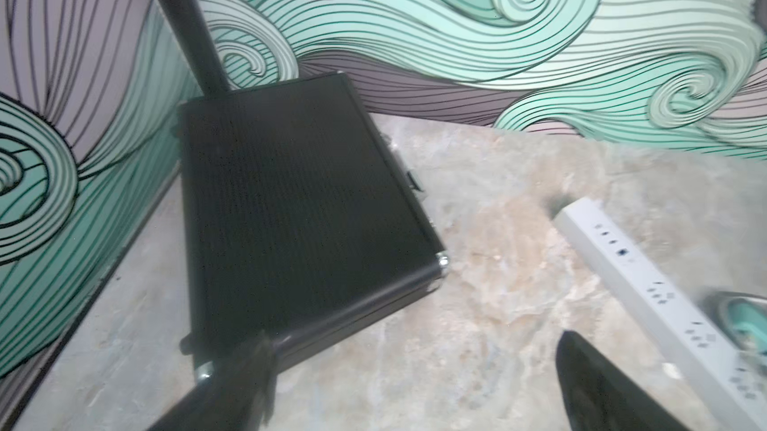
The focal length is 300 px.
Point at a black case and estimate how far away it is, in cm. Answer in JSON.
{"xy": [291, 200], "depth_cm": 29.6}
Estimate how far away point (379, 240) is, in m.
0.281
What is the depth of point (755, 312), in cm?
31.7
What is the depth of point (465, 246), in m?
0.355
